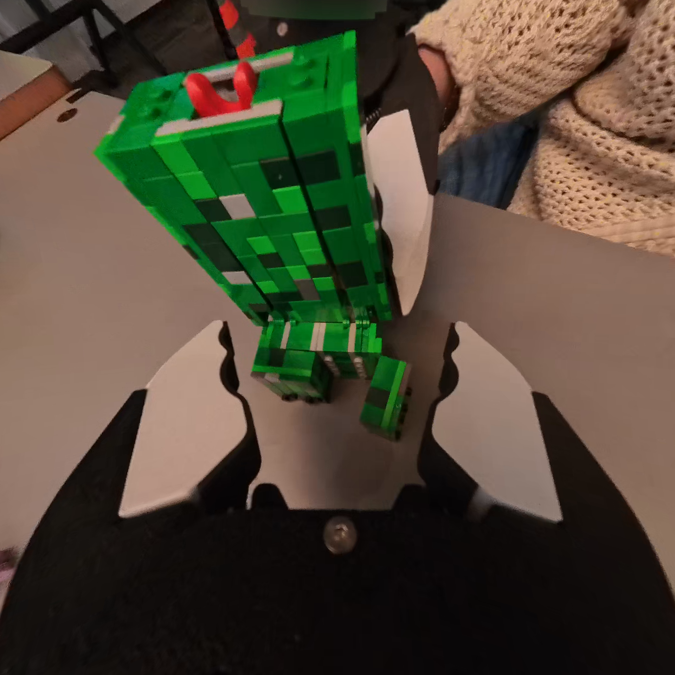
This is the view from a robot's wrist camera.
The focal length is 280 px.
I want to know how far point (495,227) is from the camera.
~21.4 cm
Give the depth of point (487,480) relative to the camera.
~6.2 cm
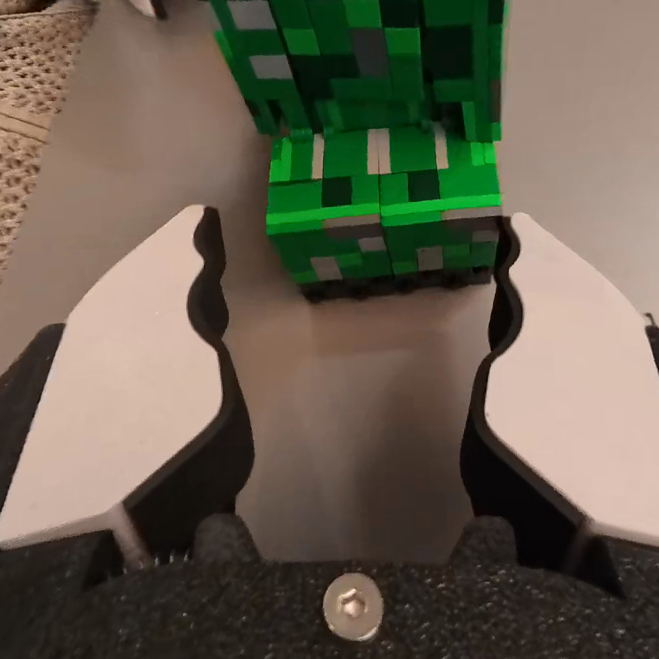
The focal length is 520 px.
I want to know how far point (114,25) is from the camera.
~25.3 cm
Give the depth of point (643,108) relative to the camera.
~17.9 cm
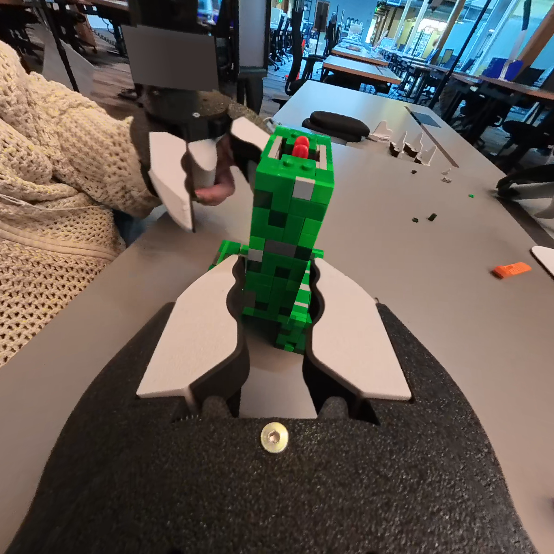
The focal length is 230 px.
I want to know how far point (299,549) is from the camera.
~3.6 cm
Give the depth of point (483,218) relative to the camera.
~42.9 cm
